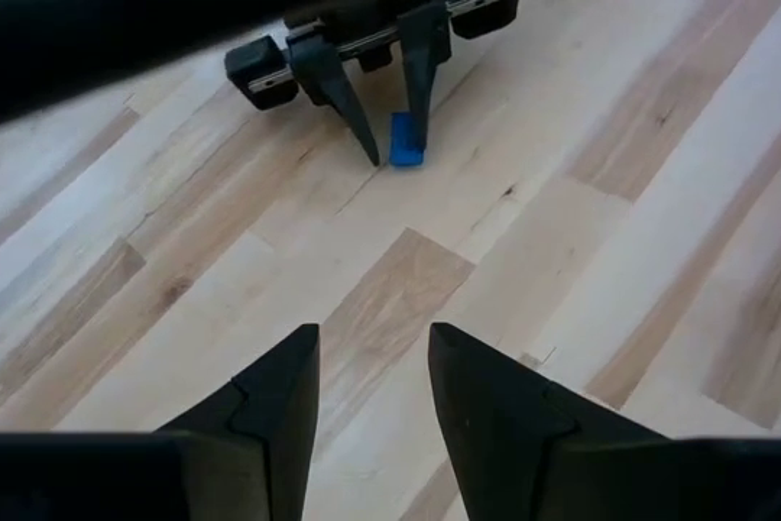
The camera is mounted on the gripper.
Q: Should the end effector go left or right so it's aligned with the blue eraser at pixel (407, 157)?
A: right
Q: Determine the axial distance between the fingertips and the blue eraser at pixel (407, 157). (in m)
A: 0.196
